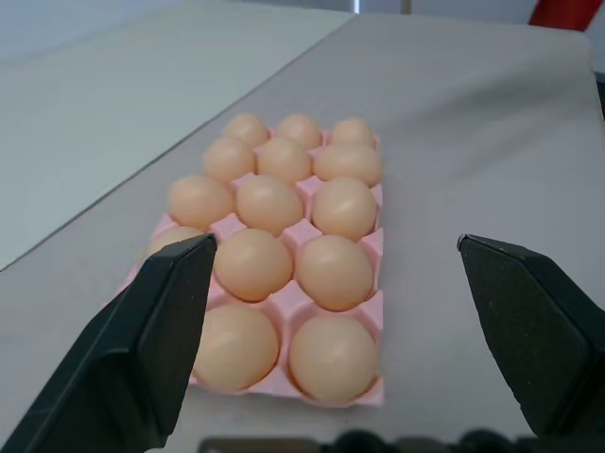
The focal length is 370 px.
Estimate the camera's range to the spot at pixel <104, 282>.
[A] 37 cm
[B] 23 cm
B
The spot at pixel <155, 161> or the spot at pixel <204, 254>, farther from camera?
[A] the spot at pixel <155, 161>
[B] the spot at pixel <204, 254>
A
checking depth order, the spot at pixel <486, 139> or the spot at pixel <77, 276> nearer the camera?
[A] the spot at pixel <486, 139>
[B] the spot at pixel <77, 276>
B
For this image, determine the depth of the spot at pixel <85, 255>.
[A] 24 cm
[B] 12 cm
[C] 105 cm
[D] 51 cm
A
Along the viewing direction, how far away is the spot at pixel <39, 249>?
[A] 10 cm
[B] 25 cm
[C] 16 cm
B
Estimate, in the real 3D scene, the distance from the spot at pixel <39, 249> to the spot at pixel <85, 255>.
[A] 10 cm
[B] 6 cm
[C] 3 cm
C
